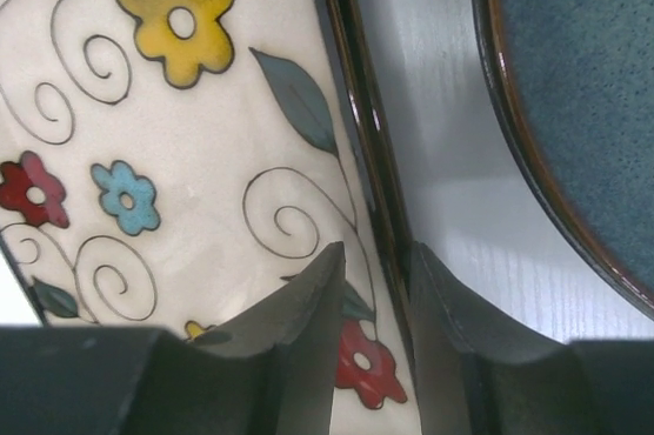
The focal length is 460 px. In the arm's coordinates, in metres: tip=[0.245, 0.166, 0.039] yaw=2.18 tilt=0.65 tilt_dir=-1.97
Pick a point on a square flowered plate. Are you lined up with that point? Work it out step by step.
Square flowered plate: pixel (194, 139)
Spot straight below the gripper: (387, 243)
Gap right in the image ≈ -0.077 m
Gap up in the image ≈ 0.031 m
Image right, in the arm's axes = (cos(yaw), sin(yaw)) = (cos(2.18), sin(2.18)) = (-0.572, 0.820)
Image up, in the arm's axes = (-sin(yaw), cos(yaw)) = (-0.820, -0.572)
Move = gap right * image right + gap up * image up = -0.077 * (-0.572, 0.820) + 0.031 * (-0.820, -0.572) = (0.019, -0.081) m
Target = tip + move = (0.245, 0.166) + (0.019, -0.081) = (0.264, 0.085) m
Length of the move = sqrt(0.019^2 + (-0.081)^2) = 0.083 m
Lined up (within 0.02 m)? 0.083 >= 0.02, so no
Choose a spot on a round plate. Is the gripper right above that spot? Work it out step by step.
Round plate: pixel (615, 21)
Spot straight below the gripper: (387, 243)
Gap right in the image ≈ 0.061 m
Gap up in the image ≈ 0.071 m
Image right, in the arm's axes = (cos(yaw), sin(yaw)) = (cos(2.18), sin(2.18)) = (-0.572, 0.820)
Image up, in the arm's axes = (-sin(yaw), cos(yaw)) = (-0.820, -0.572)
Move = gap right * image right + gap up * image up = 0.061 * (-0.572, 0.820) + 0.071 * (-0.820, -0.572) = (-0.093, 0.009) m
Target = tip + move = (0.245, 0.166) + (-0.093, 0.009) = (0.152, 0.175) m
Length of the move = sqrt((-0.093)^2 + 0.009^2) = 0.093 m
Lined up (within 0.02 m)? 0.093 >= 0.02, so no
